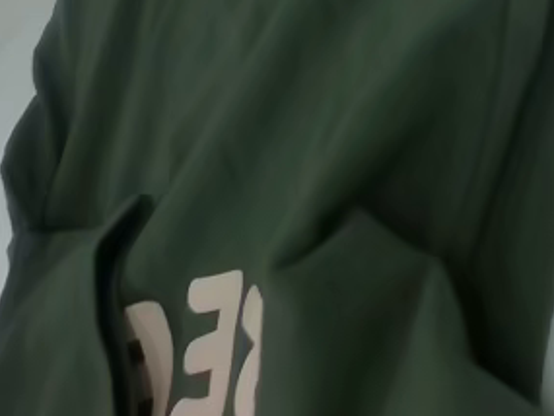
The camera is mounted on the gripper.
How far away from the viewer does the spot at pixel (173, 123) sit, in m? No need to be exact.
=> Approx. 0.47 meters.
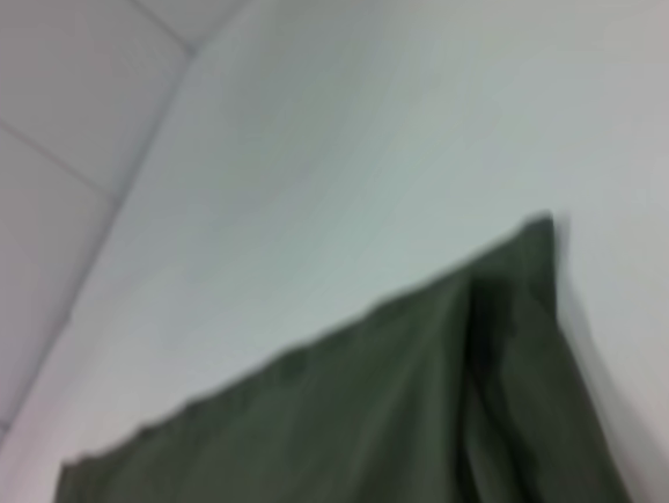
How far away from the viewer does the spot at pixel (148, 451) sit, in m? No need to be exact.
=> Approx. 0.54 meters.
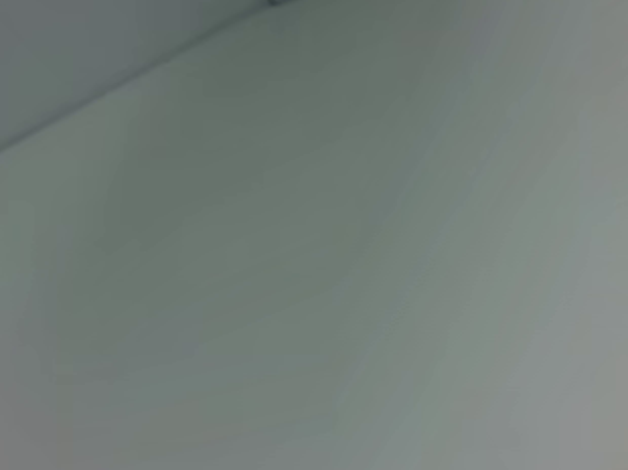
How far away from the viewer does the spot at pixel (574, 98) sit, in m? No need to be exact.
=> Approx. 0.60 meters.
